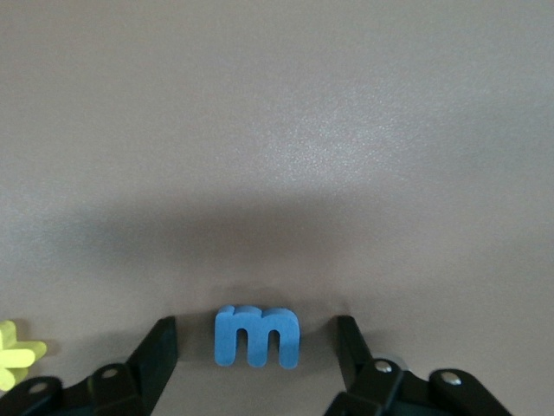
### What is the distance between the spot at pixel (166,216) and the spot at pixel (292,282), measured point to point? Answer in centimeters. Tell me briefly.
Somewhere around 6.1 cm.

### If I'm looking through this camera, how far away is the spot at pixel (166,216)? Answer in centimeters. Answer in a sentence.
Its depth is about 14.4 cm.

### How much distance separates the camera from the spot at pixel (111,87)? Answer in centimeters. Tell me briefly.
Close to 14.0 cm.

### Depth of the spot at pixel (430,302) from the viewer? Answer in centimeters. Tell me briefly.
Somewhere near 14.6 cm.

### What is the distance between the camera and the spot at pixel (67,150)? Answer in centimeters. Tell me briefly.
Around 14.2 cm.

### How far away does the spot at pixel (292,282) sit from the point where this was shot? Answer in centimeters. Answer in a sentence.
Its depth is about 14.6 cm.

